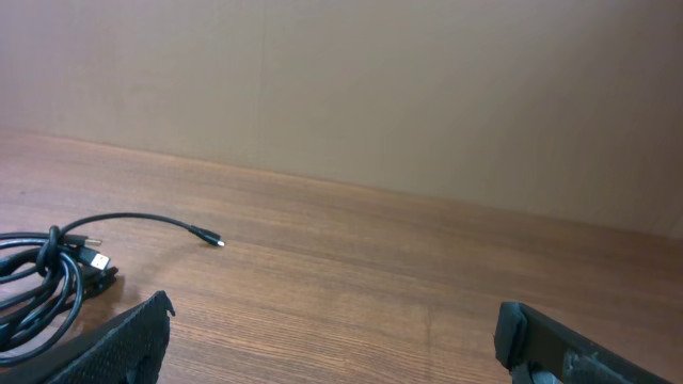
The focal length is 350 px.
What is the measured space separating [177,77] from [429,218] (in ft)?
1.618

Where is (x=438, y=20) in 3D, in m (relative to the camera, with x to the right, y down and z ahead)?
(0.148, -0.253, 0.511)

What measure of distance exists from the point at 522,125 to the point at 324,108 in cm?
32.3

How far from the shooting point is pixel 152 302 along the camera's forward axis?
88mm

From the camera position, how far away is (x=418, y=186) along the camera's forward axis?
0.623 m

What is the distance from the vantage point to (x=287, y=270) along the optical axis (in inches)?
15.67

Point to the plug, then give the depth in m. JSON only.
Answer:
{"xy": [219, 242], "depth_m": 0.425}

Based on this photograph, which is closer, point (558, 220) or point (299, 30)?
point (299, 30)

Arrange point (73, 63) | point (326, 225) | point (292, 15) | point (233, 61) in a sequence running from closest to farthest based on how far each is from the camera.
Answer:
1. point (326, 225)
2. point (292, 15)
3. point (233, 61)
4. point (73, 63)

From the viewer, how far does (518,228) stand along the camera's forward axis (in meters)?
0.557

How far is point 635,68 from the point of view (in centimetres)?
50.0

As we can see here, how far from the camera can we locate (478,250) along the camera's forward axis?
48.6 centimetres

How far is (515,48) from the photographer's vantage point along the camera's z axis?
51.1cm

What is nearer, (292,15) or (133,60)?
(292,15)

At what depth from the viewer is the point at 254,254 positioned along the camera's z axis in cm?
41.7

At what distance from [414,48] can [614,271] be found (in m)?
0.429

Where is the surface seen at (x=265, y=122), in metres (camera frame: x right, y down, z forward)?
(-0.129, -0.122, 0.613)

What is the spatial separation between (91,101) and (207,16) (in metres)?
0.291
